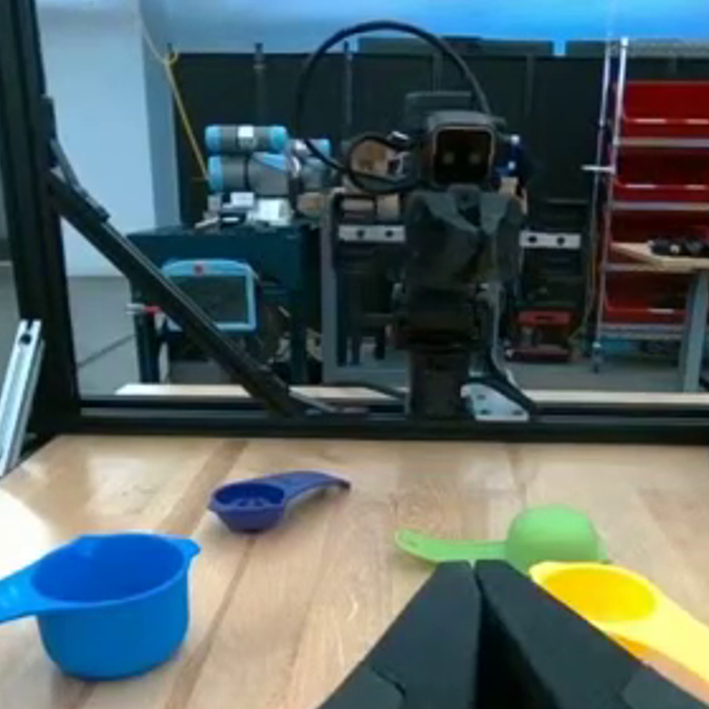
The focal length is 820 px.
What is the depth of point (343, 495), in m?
0.636
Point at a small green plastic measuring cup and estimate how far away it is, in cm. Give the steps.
Position in the image: (550, 533)
Opposite edges: (413, 555), (596, 530)
Apparent span = √((596 − 413)² + (555 − 530)²) = 185 px
True span ≈ 11.5 cm
Depth = focal length × true span ÷ apparent span = 820 × 11.5 ÷ 185 = 51.0 cm
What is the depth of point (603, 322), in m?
3.810
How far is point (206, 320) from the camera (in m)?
0.736
